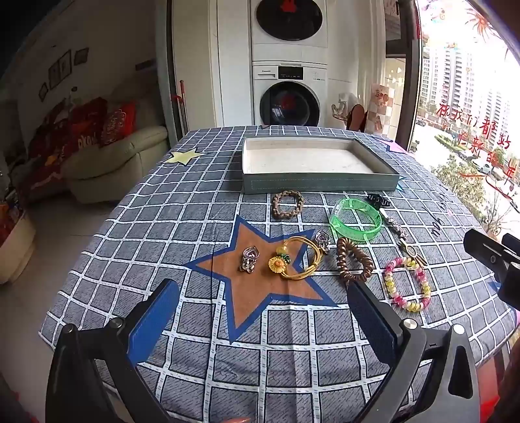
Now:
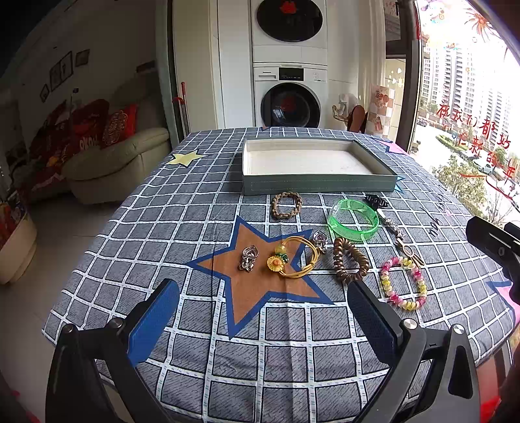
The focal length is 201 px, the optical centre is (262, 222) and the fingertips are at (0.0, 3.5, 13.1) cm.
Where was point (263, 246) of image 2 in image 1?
[264, 247]
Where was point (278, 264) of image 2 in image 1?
[280, 265]
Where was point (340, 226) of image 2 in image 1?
[343, 226]
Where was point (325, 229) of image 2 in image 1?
[328, 229]
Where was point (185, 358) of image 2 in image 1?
[184, 363]
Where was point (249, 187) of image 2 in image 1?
[249, 186]
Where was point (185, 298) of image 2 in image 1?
[184, 301]
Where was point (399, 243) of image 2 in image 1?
[402, 243]
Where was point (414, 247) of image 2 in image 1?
[417, 247]
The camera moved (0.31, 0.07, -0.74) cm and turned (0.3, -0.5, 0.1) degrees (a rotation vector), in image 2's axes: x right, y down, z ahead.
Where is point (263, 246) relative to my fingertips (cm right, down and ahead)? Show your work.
Match in image 1: (264, 247)
Lens distortion: small
Without the rotation = (264, 247) rotated by (-0.3, 0.5, -0.1) degrees = (266, 248)
Parallax in x = 266 - 263 = 3 px, too small to triangulate
Estimated depth ≈ 23.9 cm
Right of the camera = (x - centre x) * depth / focal length = (263 - 262) * 23.9 / 201 = 0.1 cm
Down from the camera = (y - centre y) * depth / focal length = (246 - 222) * 23.9 / 201 = 2.9 cm
Offset = (right, down, depth) - fingertips = (0.1, 2.9, 23.9) - (0.0, 3.5, 13.1) = (0.1, -0.6, 10.8) cm
Between the fingers? no
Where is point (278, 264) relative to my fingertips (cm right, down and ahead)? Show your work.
Match in image 1: (280, 265)
Lens distortion: small
Without the rotation = (280, 265) rotated by (-0.3, 0.5, -0.1) degrees = (282, 266)
Parallax in x = 282 - 278 = 4 px, too small to triangulate
Estimated depth ≈ 20.7 cm
Right of the camera = (x - centre x) * depth / focal length = (278 - 262) * 20.7 / 201 = 1.6 cm
Down from the camera = (y - centre y) * depth / focal length = (264 - 222) * 20.7 / 201 = 4.3 cm
Offset = (right, down, depth) - fingertips = (1.6, 4.3, 20.7) - (0.0, 3.5, 13.1) = (1.6, 0.8, 7.6) cm
Between the fingers? no
